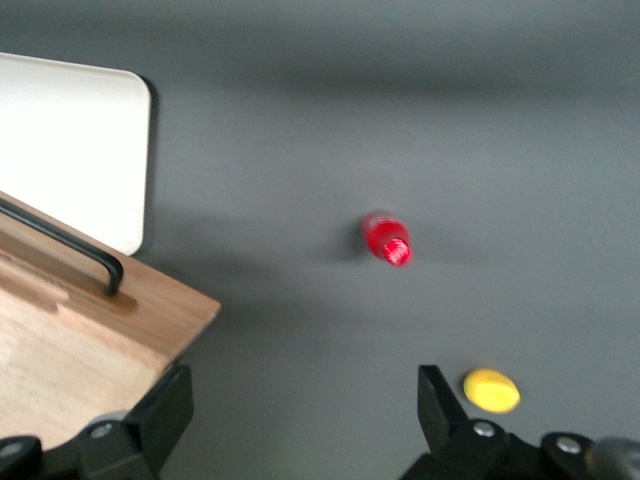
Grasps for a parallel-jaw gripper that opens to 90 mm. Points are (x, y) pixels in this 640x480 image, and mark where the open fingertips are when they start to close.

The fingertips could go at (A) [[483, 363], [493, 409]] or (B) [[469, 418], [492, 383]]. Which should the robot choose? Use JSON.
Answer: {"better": "A", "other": "finger_hits_object"}

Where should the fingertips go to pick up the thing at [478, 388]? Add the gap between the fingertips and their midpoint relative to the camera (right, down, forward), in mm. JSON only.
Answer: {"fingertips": [[478, 411], [493, 361]], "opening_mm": 89, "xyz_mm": [258, 234, 612]}

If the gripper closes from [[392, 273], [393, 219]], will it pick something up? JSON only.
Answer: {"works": true}

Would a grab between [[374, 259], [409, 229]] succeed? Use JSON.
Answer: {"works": true}

